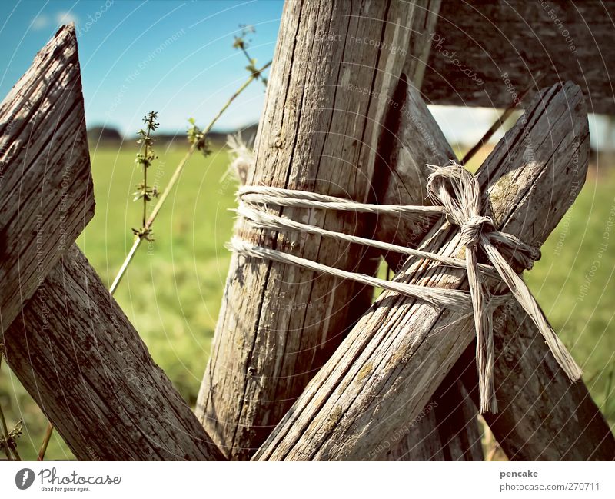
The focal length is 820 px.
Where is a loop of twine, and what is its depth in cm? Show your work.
Location: (473, 238)
Edge pixels: (245, 186), (580, 370)
Size in the image = √((580 - 245)² + (370 - 186)²) = 382 px
True size ≈ 28.4 cm
Distance from the camera = focal length · true size / size in the image = 820 · 28.4 / 382 = 61.0 cm
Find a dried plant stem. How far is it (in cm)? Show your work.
Location: (158, 208)
Edge pixels: (38, 457), (266, 64)
Size in the image = √((266 - 38)² + (457 - 64)²) = 454 px
True size ≈ 39.5 cm
Distance from the camera = focal length · true size / size in the image = 820 · 39.5 / 454 = 71.3 cm
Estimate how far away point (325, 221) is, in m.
0.625
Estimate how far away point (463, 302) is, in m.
0.601
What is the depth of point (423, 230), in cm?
63.3
